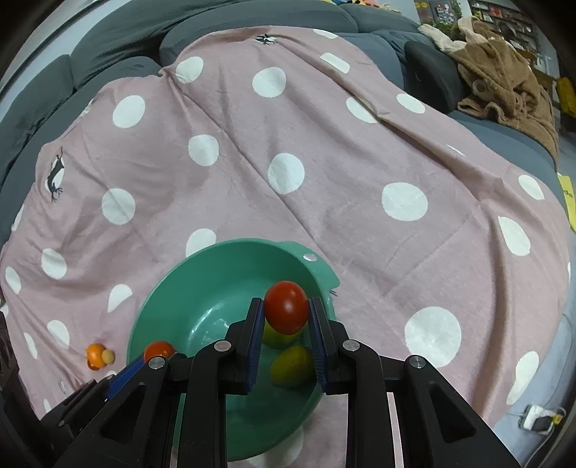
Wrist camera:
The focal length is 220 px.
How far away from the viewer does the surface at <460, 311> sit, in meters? approximately 0.18 m
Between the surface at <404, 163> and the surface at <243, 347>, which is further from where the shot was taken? the surface at <404, 163>
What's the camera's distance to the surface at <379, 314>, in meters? approximately 0.22 m
